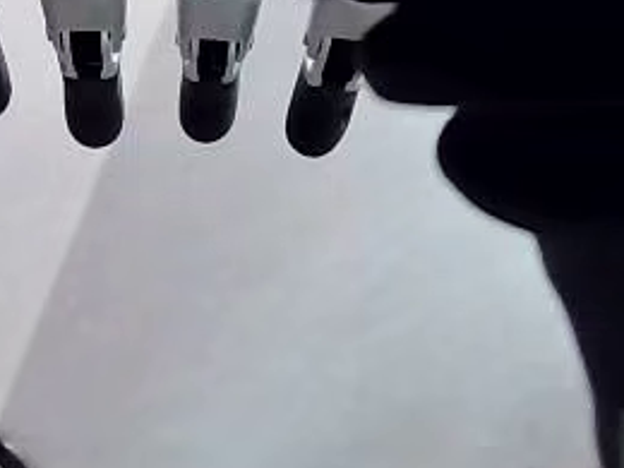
What is the depth value of the spot at (140, 253)? Use inches. Reply in plain English.
Answer:
From the look of it, the spot at (140, 253) is 59 inches from the camera.
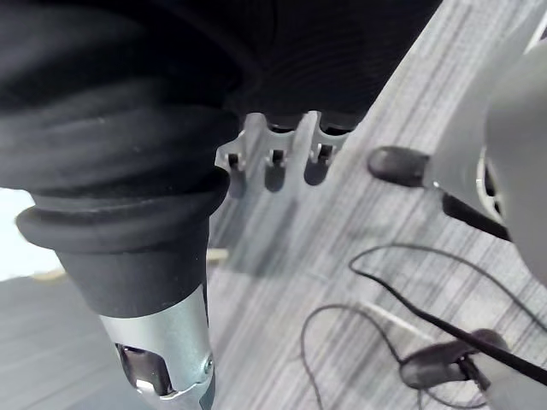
What is the depth value of the spot at (498, 243)? Use inches. Reply in plain English.
Answer:
From the look of it, the spot at (498, 243) is 20 inches from the camera.
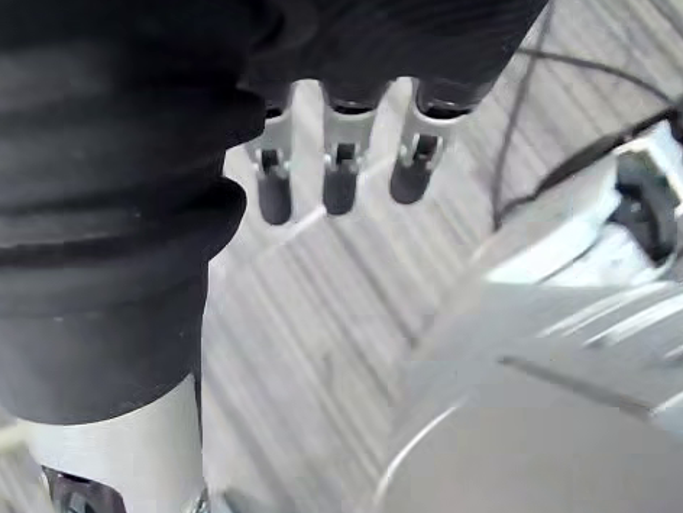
What is the depth value of the spot at (60, 431)? Use inches. Reply in plain English.
Answer:
From the look of it, the spot at (60, 431) is 2 inches from the camera.
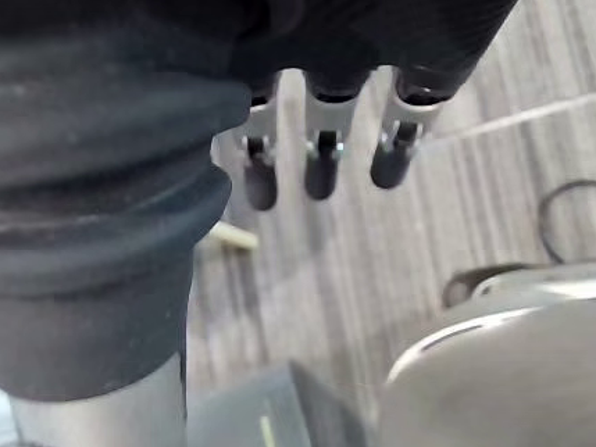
What is the depth value of the spot at (492, 253)? Use inches. Reply in plain English.
Answer:
From the look of it, the spot at (492, 253) is 22 inches from the camera.
